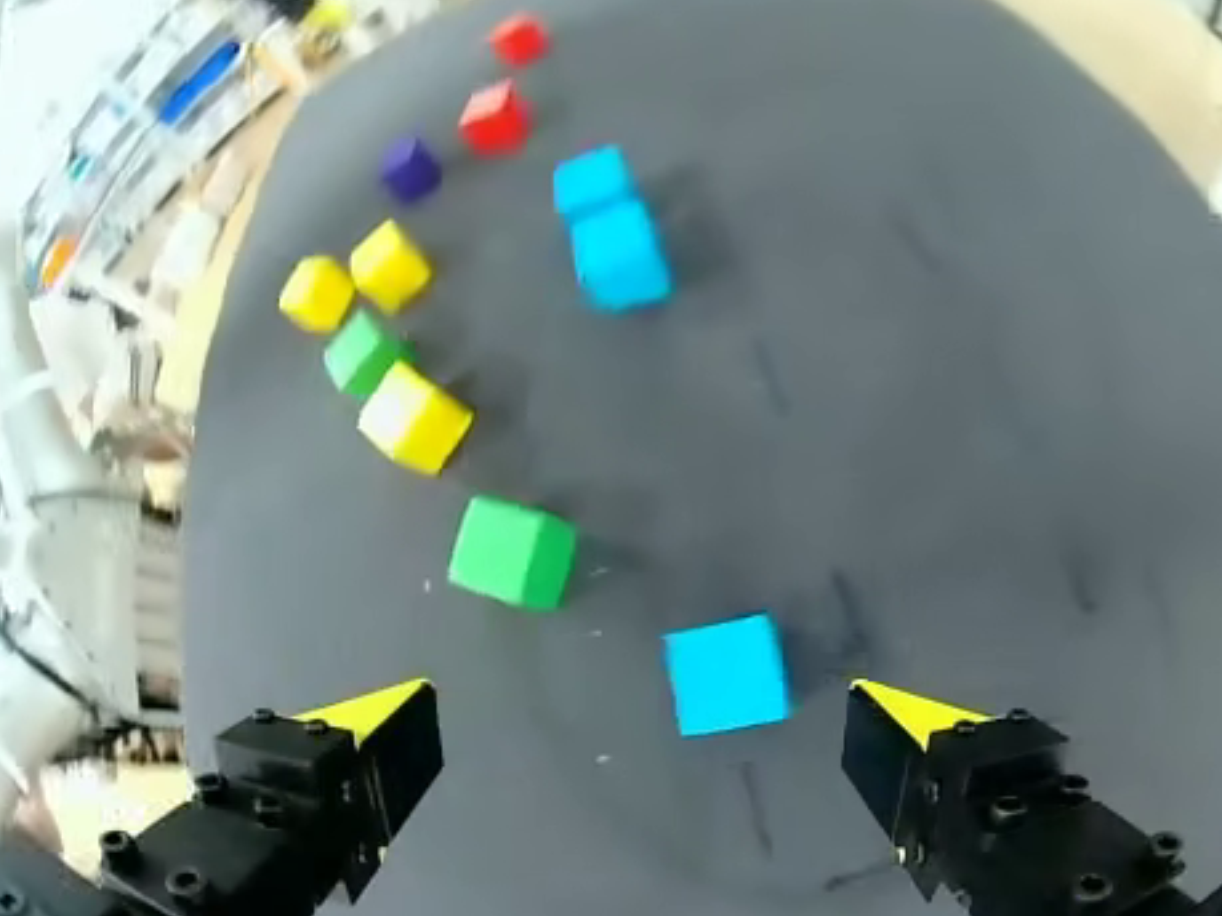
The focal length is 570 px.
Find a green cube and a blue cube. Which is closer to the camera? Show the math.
Green cube: pixel (517, 549), depth ≈ 17.4 cm
Blue cube: pixel (725, 669), depth ≈ 14.7 cm
Comparison: 14.7 < 17.4
Closer to the camera: blue cube
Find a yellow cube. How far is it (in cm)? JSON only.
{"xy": [416, 424], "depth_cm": 20.5}
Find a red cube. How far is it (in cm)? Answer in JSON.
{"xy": [493, 123], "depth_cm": 27.3}
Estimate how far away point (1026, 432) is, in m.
0.168
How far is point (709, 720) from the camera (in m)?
0.144
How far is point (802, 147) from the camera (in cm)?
23.0
